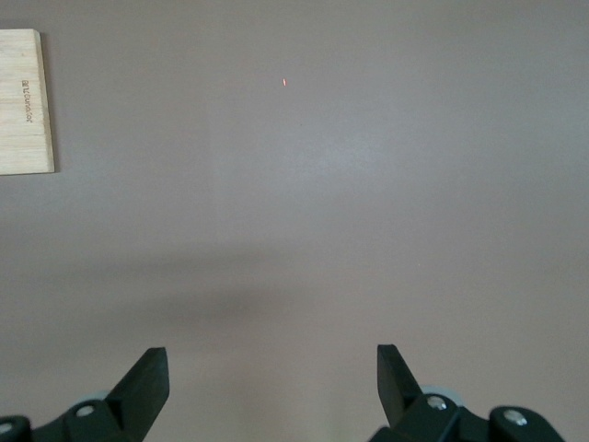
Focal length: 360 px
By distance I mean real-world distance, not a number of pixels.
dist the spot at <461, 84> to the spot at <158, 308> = 692 mm
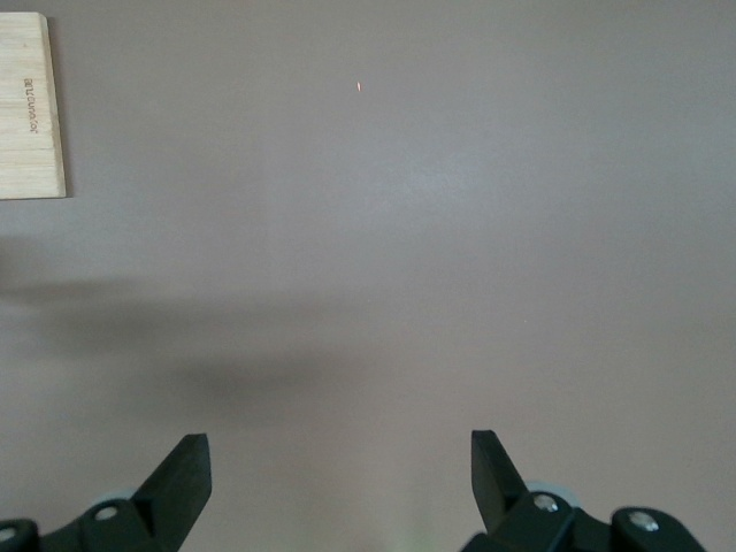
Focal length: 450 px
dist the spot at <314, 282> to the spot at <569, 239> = 379 mm
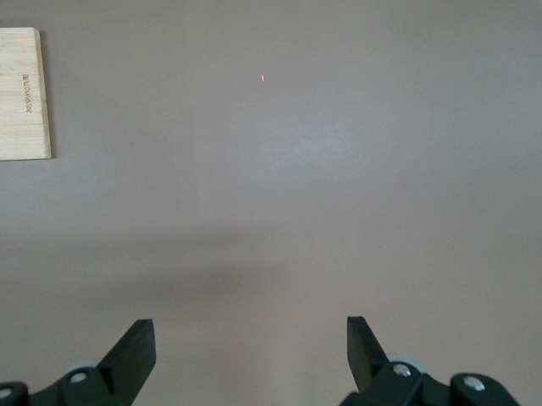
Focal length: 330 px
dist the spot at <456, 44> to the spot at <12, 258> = 984 mm
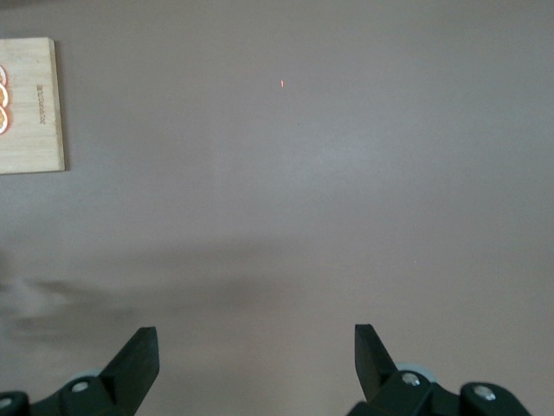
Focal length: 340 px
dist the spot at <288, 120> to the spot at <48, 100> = 443 mm
